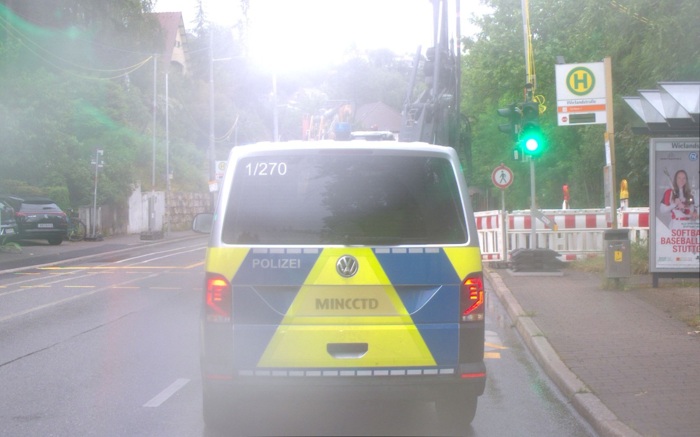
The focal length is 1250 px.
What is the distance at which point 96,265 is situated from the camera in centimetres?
2693

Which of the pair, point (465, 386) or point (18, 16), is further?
point (18, 16)

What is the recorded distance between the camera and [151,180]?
47714 millimetres

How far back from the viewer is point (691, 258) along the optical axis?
18.4m

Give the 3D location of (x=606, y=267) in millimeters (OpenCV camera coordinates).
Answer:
(4624, 952, 22304)

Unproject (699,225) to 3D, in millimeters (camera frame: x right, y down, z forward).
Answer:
(5187, 165, 18412)

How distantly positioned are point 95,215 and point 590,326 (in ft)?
93.4

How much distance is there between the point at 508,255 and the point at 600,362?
12.9 m

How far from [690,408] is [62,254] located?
2426cm

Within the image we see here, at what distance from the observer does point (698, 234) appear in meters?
18.4

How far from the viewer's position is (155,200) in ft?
159

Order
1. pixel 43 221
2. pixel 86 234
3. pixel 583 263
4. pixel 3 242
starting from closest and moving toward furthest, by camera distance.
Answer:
pixel 583 263, pixel 3 242, pixel 43 221, pixel 86 234

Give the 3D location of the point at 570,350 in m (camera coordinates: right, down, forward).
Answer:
(2.13, 1.29, 11.93)

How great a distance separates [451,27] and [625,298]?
41581 mm

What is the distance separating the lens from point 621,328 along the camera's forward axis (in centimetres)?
1374

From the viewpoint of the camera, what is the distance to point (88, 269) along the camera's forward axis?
25620 mm

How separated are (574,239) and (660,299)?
265 inches

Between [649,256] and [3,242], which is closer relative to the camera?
[649,256]

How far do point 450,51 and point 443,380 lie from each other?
1968 inches

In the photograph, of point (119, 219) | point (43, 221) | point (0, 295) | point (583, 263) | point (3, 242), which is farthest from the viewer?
point (119, 219)

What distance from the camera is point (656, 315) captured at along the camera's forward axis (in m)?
14.8

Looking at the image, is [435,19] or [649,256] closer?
[649,256]

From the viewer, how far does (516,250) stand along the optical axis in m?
23.9
